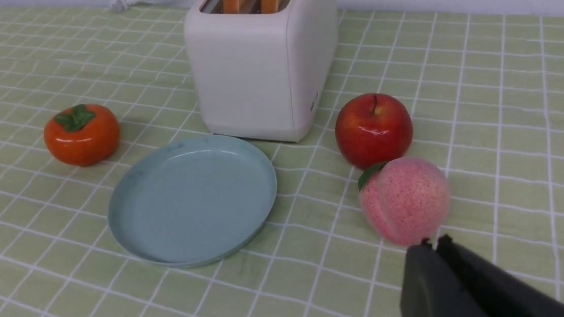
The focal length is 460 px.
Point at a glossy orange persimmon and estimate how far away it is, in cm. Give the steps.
Location: (82, 130)
Edge pixels: (50, 151), (116, 118)
Apparent span = √((116 - 50)² + (151 - 118)²) = 74 px
Real span ≈ 9.0 cm
Depth = focal length · real span / apparent span = 460 · 9.0 / 74 = 55.9 cm
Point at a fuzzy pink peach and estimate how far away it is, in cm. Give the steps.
Location: (405, 191)
Edge pixels: (376, 230), (439, 170)
Apparent span = √((439 - 376)² + (230 - 170)²) = 87 px
Real span ≈ 7.8 cm
Depth = focal length · real span / apparent span = 460 · 7.8 / 87 = 41.2 cm
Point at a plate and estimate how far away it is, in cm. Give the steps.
Location: (193, 200)
Edge pixels: (117, 240), (271, 163)
Apparent span = √((271 - 117)² + (240 - 163)²) = 172 px
Real span ≈ 18.8 cm
Depth = focal length · real span / apparent span = 460 · 18.8 / 172 = 50.3 cm
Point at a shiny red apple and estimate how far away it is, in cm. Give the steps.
Location: (373, 128)
Edge pixels: (336, 142), (409, 115)
Apparent span = √((409 - 336)² + (142 - 115)²) = 78 px
Real span ≈ 7.9 cm
Depth = focal length · real span / apparent span = 460 · 7.9 / 78 = 46.6 cm
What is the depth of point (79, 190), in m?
0.57
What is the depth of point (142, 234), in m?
0.50
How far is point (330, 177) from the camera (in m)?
0.52
